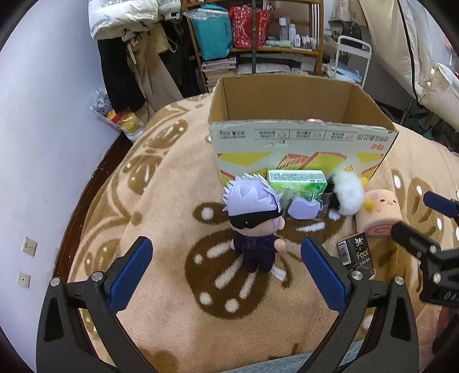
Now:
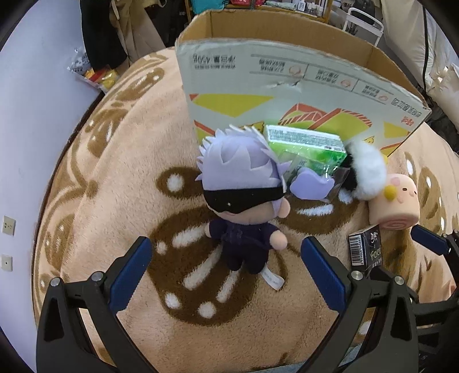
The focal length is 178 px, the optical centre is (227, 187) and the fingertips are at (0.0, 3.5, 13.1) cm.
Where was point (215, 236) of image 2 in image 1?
[238, 248]
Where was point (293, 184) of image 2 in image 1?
[290, 209]
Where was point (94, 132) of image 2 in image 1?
[133, 173]
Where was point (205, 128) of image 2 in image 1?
[228, 175]
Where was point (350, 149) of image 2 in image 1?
[333, 178]
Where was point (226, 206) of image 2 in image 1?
[244, 224]
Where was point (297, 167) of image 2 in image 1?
[291, 196]
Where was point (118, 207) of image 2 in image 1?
[163, 231]
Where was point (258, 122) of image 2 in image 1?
[263, 169]
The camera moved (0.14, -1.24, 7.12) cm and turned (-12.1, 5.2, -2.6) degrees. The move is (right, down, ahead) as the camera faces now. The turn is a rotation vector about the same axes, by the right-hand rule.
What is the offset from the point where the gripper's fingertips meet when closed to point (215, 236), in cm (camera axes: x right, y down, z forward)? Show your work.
Same point in image 1: (238, 248)
Lens distortion: too large to triangulate
Depth by eye: about 14.3 cm
Right of the camera: about -0.9 cm
Down from the camera: about 4.1 cm
From the fingertips = (right, down, depth) - fingertips = (-0.9, 4.1, 14.3) - (0.0, 3.5, 13.1) = (-0.9, 0.6, 1.2) cm
Would the fingertips close on that exact spot? maybe
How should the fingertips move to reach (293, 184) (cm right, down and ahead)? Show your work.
Same point in image 1: (290, 209)
Lens distortion: small
Without the rotation = (290, 209) rotated by (12.1, -5.2, 2.6) degrees = (272, 174)
Parallax in x = 272 - 293 = -21 px
Pixels from centre = 272 - 227 = 45 px
Depth = (focal length * move right - pixels from centre * move ahead) / parallax = (178 * 0.14 - 45 * 7.12) / (-21) = (24.92 - 320.4) / (-21) = -295.48 / (-21) = 14.1 cm
Right of the camera: about 5.5 cm
Down from the camera: about -0.2 cm
From the fingertips = (right, down, depth) - fingertips = (5.5, -0.2, 14.1) - (0.0, 3.5, 13.1) = (5.5, -3.7, 1.0) cm
Would the fingertips close on that exact spot? no
